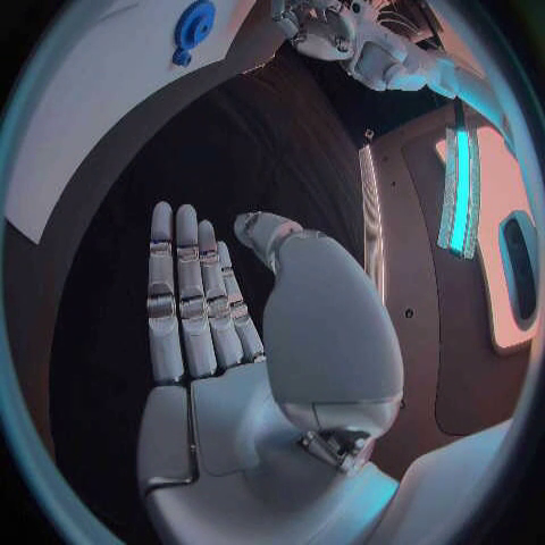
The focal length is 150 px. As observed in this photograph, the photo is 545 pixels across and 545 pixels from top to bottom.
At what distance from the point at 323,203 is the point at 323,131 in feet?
2.704

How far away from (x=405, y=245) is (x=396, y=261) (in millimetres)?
175

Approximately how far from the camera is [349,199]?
145.2 cm

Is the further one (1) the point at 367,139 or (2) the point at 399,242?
(1) the point at 367,139

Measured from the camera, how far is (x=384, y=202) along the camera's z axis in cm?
154.0

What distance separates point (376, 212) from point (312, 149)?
3.508ft

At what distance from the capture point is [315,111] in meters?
1.309

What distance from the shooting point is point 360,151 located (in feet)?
6.585

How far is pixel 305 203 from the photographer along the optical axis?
3.310 feet

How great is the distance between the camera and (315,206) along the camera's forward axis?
1072mm

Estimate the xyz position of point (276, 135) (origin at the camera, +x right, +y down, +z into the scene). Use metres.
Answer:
(0.057, -0.769, 0.915)

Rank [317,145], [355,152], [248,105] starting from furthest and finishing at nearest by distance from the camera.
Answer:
1. [355,152]
2. [317,145]
3. [248,105]

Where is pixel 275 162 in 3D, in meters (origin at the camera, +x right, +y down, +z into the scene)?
(0.044, -0.555, 0.879)

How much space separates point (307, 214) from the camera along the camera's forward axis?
1.005 meters

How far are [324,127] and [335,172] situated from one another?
0.484m

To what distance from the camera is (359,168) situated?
1842mm

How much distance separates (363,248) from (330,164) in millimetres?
820

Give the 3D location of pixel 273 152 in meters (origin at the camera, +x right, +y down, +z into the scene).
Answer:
(0.031, -0.620, 0.879)

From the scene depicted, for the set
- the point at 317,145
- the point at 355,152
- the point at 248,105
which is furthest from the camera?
the point at 355,152

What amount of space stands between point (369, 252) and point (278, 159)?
1.276m

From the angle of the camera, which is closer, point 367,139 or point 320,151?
point 320,151

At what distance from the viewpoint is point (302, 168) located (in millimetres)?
1038

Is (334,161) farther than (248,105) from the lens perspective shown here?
Yes
